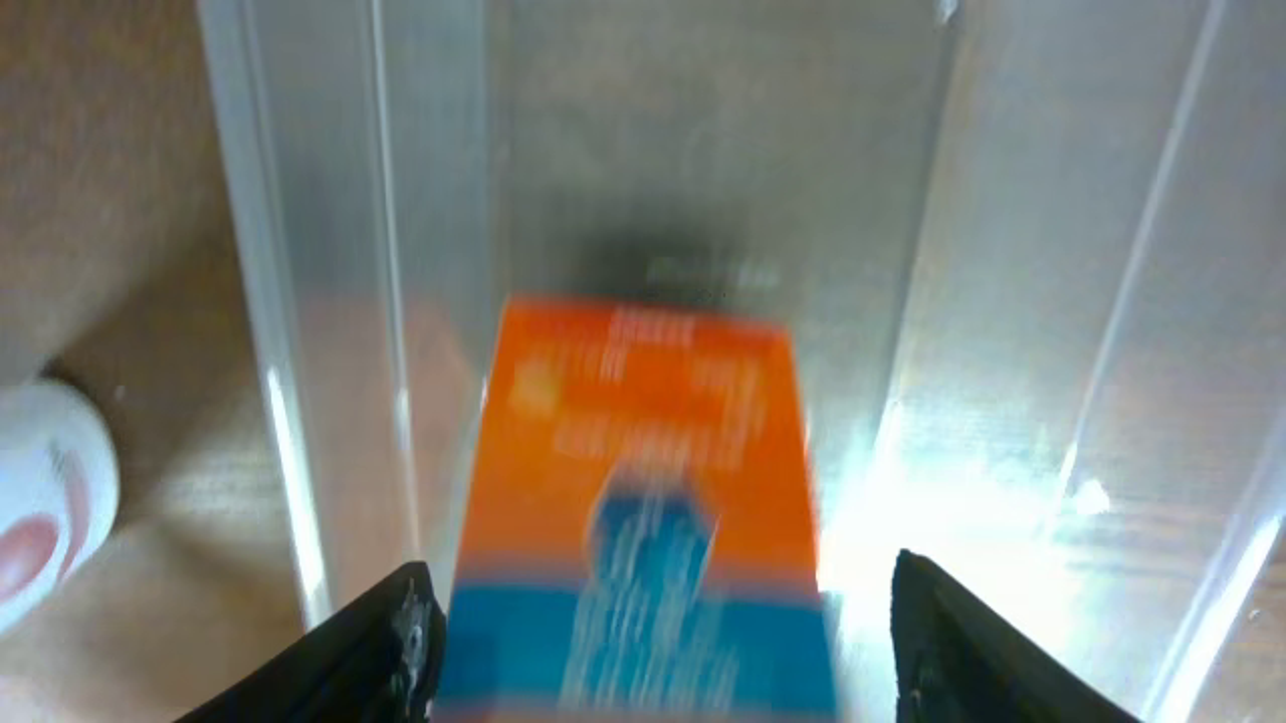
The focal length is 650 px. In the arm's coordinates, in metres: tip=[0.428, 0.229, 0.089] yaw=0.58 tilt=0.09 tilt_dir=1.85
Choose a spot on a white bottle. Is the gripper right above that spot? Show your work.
White bottle: pixel (61, 480)
Spot straight below the gripper: (635, 592)
Gap right in the image ≈ -0.152 m
Gap up in the image ≈ -0.025 m, after correcting for the viewing angle (in raw pixels, the point is above the landing spot)
Image right, in the arm's axes = (cos(yaw), sin(yaw)) = (cos(0.58), sin(0.58)) = (0.836, 0.548)
Image up, in the arm's axes = (-sin(yaw), cos(yaw)) = (-0.548, 0.836)
Move = gap right × image right + gap up × image up = -0.152 × (0.836, 0.548) + (-0.025) × (-0.548, 0.836) = (-0.113, -0.104) m
Goal = tip + move = (0.428, 0.229) + (-0.113, -0.104) = (0.315, 0.125) m
Length of the move = √((-0.113)² + (-0.104)²) = 0.154 m
Lined up (within 0.02 m)? 0.154 ≥ 0.02, so no
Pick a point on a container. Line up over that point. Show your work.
Container: pixel (945, 181)
Spot straight below the gripper: (635, 592)
Gap right in the image ≈ 0.082 m
Gap up in the image ≈ 0.052 m
Image right, in the arm's axes = (cos(yaw), sin(yaw)) = (cos(0.58), sin(0.58)) = (0.836, 0.548)
Image up, in the arm's axes = (-sin(yaw), cos(yaw)) = (-0.548, 0.836)
Move = gap right × image right + gap up × image up = 0.082 × (0.836, 0.548) + 0.052 × (-0.548, 0.836) = (0.040, 0.088) m
Goal = tip + move = (0.428, 0.229) + (0.040, 0.088) = (0.468, 0.317) m
Length of the move = √(0.040² + 0.088²) = 0.097 m
Lined up before moving (within 0.02 m)? 0.097 ≥ 0.02, so no
